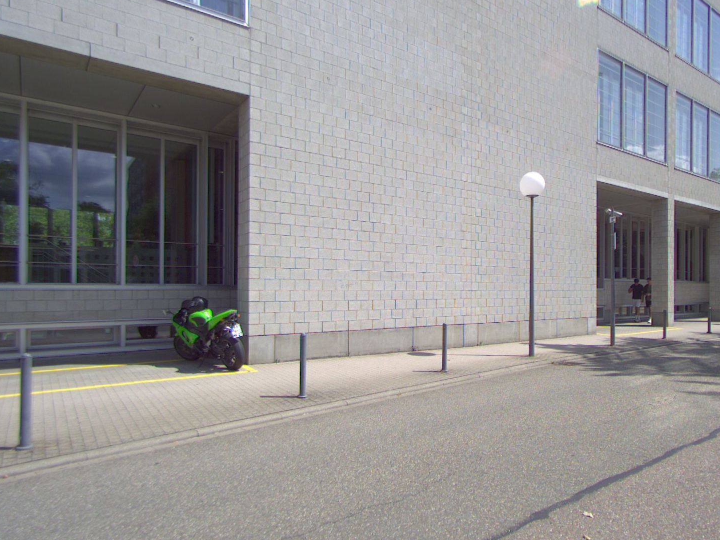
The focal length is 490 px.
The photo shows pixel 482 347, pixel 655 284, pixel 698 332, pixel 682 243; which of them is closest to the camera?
pixel 482 347

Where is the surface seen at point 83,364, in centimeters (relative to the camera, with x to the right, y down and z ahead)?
(-478, 159, 904)

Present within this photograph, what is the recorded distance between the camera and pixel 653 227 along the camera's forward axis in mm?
18170

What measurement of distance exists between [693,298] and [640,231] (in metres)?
6.26

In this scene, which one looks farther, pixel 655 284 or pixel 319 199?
pixel 655 284

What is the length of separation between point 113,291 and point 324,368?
189 inches

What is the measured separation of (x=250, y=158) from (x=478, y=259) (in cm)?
616

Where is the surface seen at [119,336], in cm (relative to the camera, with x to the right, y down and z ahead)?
(-484, 131, 1045)

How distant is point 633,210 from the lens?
21.8 meters

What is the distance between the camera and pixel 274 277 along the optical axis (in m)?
9.44

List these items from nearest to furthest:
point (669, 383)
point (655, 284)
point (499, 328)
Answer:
point (669, 383)
point (499, 328)
point (655, 284)

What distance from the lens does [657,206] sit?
59.3 feet

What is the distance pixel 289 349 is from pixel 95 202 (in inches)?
673

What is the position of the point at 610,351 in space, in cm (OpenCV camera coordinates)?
(586, 182, 1101)

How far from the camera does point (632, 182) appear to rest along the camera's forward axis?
54.3 feet

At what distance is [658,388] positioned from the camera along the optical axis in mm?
6739

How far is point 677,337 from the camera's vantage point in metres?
13.6

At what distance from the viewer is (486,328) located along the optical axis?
40.9ft

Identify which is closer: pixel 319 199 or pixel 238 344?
pixel 238 344

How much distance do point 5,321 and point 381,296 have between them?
6894 millimetres

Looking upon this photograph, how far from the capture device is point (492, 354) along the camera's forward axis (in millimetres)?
10083

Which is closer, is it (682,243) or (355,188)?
(355,188)

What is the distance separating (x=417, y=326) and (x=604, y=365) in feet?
13.4
